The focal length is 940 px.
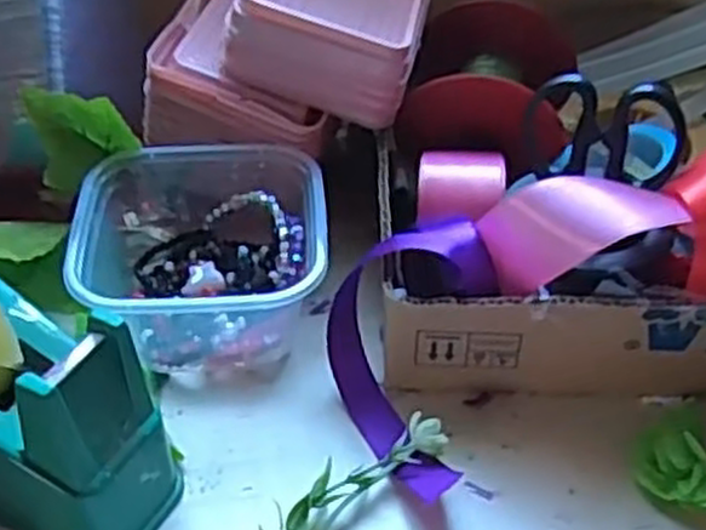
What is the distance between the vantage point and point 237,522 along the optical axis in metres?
0.39

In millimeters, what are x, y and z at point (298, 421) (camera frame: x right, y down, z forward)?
(-26, 74, 433)

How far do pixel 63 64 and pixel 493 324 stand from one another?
25.0cm

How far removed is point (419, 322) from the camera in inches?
16.35

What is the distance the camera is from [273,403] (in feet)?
1.45

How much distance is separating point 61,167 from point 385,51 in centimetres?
17.3

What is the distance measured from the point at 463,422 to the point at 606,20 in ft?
0.98

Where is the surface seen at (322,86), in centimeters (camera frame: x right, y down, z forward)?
(-1.6, -8.9, 48.9)

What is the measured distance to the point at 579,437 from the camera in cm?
42.4

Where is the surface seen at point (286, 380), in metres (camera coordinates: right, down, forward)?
(-0.033, 0.057, 0.454)

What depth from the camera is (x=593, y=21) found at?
1.979ft

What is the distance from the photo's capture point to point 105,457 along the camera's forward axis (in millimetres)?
352

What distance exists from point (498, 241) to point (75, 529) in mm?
215

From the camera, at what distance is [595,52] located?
60.8cm

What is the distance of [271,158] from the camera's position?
48.4 cm

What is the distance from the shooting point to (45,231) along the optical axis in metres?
0.49
